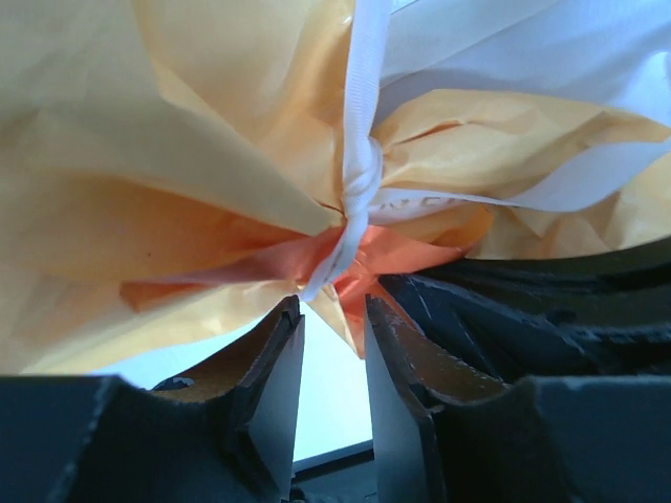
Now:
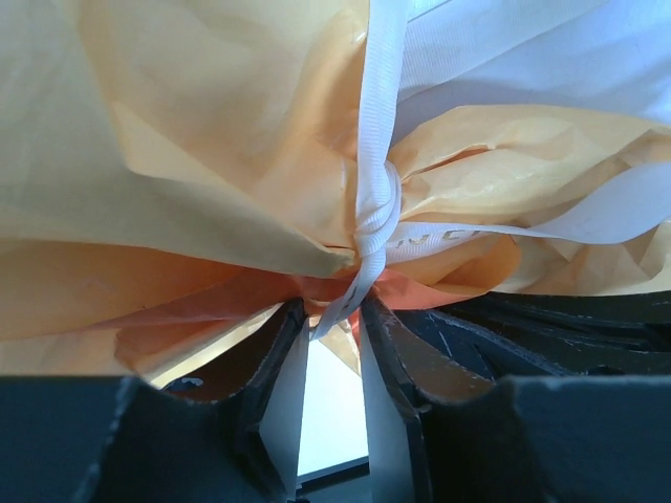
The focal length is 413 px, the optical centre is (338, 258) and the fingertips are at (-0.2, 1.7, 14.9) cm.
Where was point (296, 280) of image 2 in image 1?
[290, 238]
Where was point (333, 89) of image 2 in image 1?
[324, 67]
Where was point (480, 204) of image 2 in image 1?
[453, 173]
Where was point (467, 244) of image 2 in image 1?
[443, 212]
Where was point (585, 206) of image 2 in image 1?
[550, 181]
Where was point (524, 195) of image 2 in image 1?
[492, 165]
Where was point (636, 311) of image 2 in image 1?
[591, 266]
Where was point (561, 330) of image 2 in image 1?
[524, 285]
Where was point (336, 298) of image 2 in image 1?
[324, 257]
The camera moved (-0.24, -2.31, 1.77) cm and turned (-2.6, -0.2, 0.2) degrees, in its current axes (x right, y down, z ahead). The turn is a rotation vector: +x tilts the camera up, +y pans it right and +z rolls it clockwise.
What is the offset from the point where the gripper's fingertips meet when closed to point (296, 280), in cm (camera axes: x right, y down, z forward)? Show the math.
Same point in image 1: (290, 238)
Lens distortion: small
With the camera's turn undone = (290, 238) rotated by (2.6, 0.2, -0.2) degrees = (291, 219)
Shift in y = 219 − 280 = -61 px
Pixels from centre = 219 − 258 = -39 px
Depth = (focal length × move down − pixels from centre × move ahead) / shift = (413 × (-2.31) − (-39) × 1.77) / (-61) = (-954.03 − (-69.03)) / (-61) = -885 / (-61) = 14.5 cm
Right of the camera = (x − centre x) × depth / focal length = (296 − 338) × 14.5 / 413 = -1.5 cm
Down from the camera = (y − centre y) × depth / focal length = (280 − 258) × 14.5 / 413 = 0.8 cm
Offset = (right, down, depth) − fingertips = (-1.5, 0.8, 14.5) − (-0.2, 1.7, 14.9) = (-1.3, -0.9, -0.4) cm
Would closing now pinch that exact spot? yes
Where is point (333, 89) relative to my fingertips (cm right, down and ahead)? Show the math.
Same point in image 1: (324, 67)
Lens distortion: small
With the camera's turn undone = (324, 67) rotated by (2.6, 0.2, -0.2) degrees = (324, 44)
Shift in y = 44 − 89 = -45 px
Pixels from centre = 44 − 258 = -214 px
Depth = (focal length × move down − pixels from centre × move ahead) / shift = (413 × (-2.31) − (-214) × 1.77) / (-45) = (-954.03 − (-378.78)) / (-45) = -575.25 / (-45) = 12.8 cm
Right of the camera = (x − centre x) × depth / focal length = (333 − 338) × 12.8 / 413 = -0.2 cm
Down from the camera = (y − centre y) × depth / focal length = (89 − 258) × 12.8 / 413 = -5.2 cm
Offset = (right, down, depth) − fingertips = (-0.2, -5.2, 12.8) − (-0.2, 1.7, 14.9) = (0.0, -6.9, -2.1) cm
Would closing now pinch that exact spot? no
